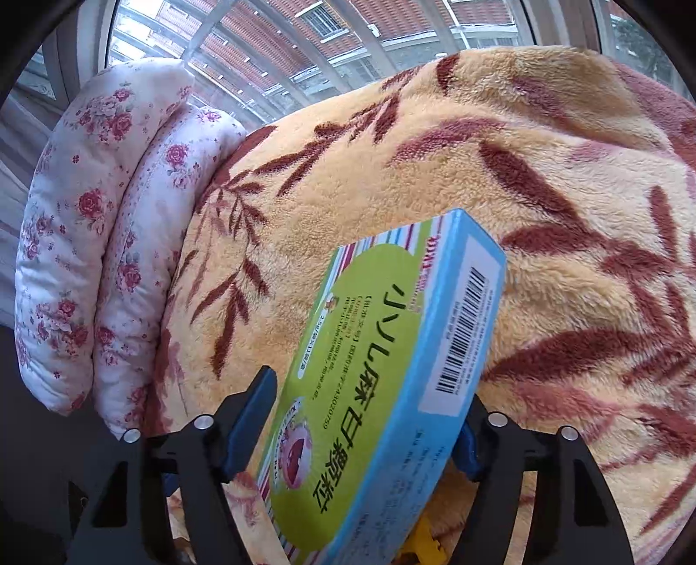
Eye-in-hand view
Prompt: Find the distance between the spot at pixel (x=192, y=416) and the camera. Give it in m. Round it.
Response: Close to 0.21 m.

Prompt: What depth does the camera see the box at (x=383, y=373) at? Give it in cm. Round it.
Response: About 7 cm.

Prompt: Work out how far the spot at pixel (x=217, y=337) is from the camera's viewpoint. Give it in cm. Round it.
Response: 21 cm or so.

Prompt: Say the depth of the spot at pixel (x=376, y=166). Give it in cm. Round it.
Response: Approximately 16 cm.

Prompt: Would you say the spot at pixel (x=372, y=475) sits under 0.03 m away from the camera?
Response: no

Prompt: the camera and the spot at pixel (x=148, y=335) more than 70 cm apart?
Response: no

